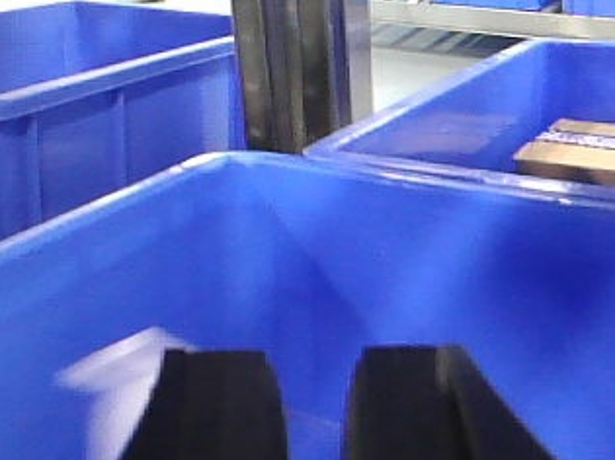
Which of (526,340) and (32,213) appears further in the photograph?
(32,213)

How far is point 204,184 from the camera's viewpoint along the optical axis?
545mm

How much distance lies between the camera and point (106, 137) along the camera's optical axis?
0.794 metres

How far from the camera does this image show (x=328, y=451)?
1.873ft

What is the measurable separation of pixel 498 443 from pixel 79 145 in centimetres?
70.5

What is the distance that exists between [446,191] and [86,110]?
356mm

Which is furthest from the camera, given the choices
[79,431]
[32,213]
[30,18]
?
[30,18]

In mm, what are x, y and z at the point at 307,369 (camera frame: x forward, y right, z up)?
(598, 0, -84)

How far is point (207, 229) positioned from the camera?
0.555 m

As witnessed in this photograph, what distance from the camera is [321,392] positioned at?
59.6 cm

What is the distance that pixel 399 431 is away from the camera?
10.0 cm

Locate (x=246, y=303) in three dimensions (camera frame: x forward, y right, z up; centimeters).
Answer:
(59.3, -3.7, -4.4)

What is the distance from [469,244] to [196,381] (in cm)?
42.9

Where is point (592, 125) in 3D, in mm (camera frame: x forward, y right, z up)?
(900, 265, 98)

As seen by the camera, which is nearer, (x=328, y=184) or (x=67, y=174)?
(x=328, y=184)

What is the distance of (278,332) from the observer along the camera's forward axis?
0.598 metres

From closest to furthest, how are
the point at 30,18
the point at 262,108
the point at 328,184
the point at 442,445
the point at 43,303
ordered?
the point at 442,445, the point at 43,303, the point at 328,184, the point at 262,108, the point at 30,18

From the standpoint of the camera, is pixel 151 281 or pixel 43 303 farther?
pixel 151 281

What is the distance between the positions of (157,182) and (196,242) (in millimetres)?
49

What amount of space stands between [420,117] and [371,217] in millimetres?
171

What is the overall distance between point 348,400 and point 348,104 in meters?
0.815

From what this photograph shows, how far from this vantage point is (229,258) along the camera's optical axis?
57.8 centimetres

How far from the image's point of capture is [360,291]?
0.569 meters
